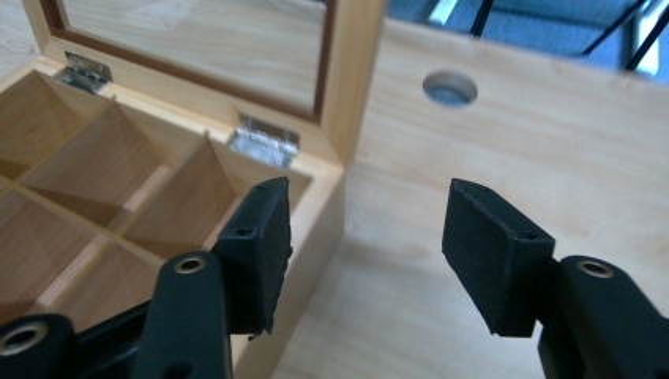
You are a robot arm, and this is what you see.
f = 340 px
Input: What's the distance to point 202,204 from the camera position in cm? Format: JSON
Output: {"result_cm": 20.8}
Input: Between point 216,270 and point 183,209, what's the distance in cm? Format: JSON
Output: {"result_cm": 14.1}
Input: Report the point-to-point distance between point 37,122 and point 71,204. In cm, please. Format: JSON
Output: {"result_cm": 7.9}
Input: What distance separates point 193,218 from point 224,45 in cm? Format: JSON
Output: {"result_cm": 22.4}
Input: what depth is point 193,218 at
In cm, please. Format: JSON
Output: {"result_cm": 20.5}
